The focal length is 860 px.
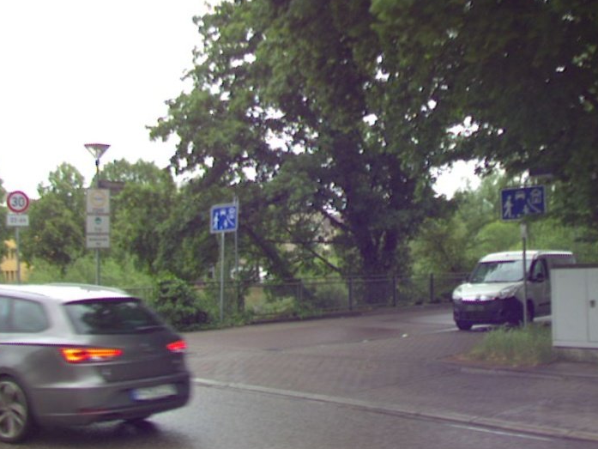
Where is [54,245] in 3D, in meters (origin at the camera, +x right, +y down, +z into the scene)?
(-22.31, 1.94, 78.43)

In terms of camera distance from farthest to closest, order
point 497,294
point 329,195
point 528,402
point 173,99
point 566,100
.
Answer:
point 173,99, point 329,195, point 497,294, point 566,100, point 528,402

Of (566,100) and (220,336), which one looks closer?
(220,336)

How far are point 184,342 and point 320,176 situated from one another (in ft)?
61.3

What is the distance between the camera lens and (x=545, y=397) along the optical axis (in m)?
10.1

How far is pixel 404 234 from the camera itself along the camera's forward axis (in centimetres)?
3020

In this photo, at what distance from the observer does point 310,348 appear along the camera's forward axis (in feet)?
54.7

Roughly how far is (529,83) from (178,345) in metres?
7.43

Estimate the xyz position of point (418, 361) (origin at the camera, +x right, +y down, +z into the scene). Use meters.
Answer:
(1.86, 2.07, 13.23)

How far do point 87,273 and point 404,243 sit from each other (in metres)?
44.1

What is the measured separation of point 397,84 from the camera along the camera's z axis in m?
18.7

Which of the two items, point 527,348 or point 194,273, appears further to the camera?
point 194,273

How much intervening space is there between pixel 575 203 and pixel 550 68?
75.1 inches

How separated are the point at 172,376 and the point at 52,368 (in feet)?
3.71

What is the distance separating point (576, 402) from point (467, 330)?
1057 centimetres

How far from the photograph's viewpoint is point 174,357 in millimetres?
7200

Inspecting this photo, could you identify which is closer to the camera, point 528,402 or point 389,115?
point 528,402

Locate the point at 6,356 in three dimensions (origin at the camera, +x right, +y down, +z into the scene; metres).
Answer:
(-2.63, 1.16, 7.71)

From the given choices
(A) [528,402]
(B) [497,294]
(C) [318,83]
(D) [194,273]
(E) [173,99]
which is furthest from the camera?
(D) [194,273]

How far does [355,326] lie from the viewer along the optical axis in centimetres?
2186

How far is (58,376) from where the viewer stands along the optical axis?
284 inches

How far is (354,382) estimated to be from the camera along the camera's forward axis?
38.3ft

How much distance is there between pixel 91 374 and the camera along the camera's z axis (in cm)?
713
